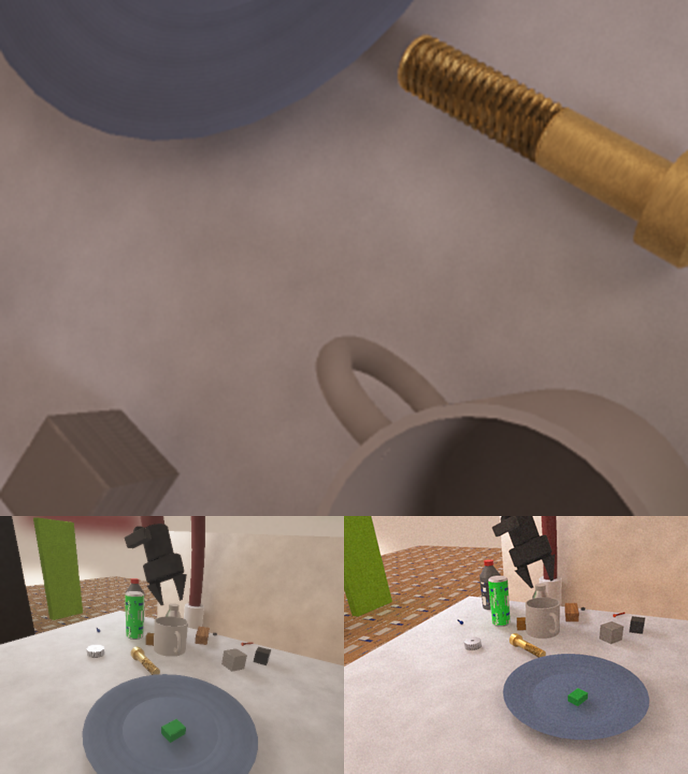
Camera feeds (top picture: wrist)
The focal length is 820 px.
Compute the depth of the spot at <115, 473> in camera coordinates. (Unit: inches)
Roughly 11.7 inches.
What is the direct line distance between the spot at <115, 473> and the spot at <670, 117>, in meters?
About 0.224 meters.
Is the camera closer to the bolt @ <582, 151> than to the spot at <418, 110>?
yes
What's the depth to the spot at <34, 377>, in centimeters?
About 36.2 centimeters from the camera.
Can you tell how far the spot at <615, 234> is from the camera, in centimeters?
The spot at <615, 234> sits about 25.1 centimeters away.
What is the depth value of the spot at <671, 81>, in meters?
0.248 meters, roughly.
